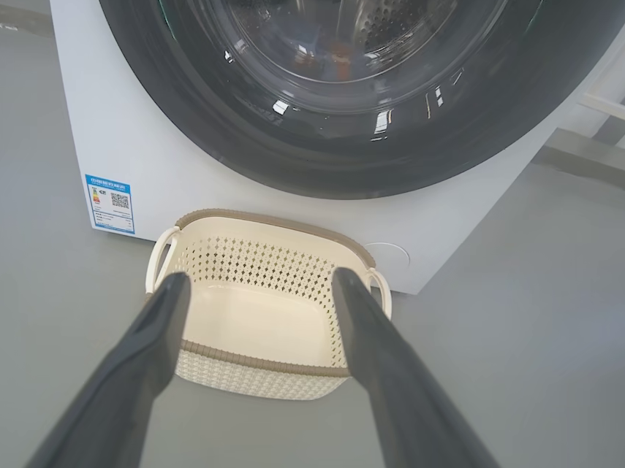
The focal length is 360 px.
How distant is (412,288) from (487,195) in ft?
0.658

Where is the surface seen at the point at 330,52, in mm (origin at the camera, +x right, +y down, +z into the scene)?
(19, -190, 370)

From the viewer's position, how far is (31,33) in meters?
0.848

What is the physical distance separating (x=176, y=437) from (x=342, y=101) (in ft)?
1.377

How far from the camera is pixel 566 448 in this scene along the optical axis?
0.538 metres

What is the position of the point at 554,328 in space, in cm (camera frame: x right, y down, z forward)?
(43.6, 17.2, 70.2)

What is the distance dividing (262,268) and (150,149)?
0.239m

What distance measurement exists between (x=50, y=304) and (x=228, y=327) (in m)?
0.242

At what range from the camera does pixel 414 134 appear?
1.280 ft

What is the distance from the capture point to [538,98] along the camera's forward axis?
35.0 centimetres

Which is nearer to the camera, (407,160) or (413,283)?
(407,160)

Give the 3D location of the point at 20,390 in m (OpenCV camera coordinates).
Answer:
(-0.330, 0.179, 0.372)

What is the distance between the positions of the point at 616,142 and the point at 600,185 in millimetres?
203

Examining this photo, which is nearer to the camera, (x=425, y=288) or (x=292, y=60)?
(x=292, y=60)

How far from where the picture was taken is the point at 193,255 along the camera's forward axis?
0.499 metres

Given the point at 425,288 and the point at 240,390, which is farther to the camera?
the point at 425,288

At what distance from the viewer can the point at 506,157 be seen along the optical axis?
18.05 inches

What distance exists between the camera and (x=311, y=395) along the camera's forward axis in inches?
16.59

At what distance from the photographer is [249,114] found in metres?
0.383

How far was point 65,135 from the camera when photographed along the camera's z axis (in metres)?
0.650

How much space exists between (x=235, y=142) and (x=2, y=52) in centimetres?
82.9
